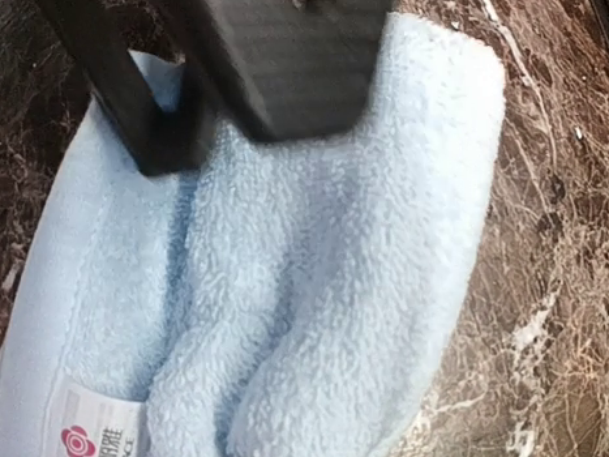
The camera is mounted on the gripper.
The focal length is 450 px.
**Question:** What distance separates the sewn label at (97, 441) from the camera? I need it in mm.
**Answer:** 90 mm

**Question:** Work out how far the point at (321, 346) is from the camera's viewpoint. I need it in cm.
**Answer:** 7.5 cm

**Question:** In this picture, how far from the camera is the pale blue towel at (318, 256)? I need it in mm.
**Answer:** 84 mm

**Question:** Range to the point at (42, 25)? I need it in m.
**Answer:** 0.137 m

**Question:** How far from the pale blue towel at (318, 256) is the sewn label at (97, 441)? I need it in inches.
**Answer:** 2.7 in

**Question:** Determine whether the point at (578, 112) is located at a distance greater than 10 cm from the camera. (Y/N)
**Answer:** Y

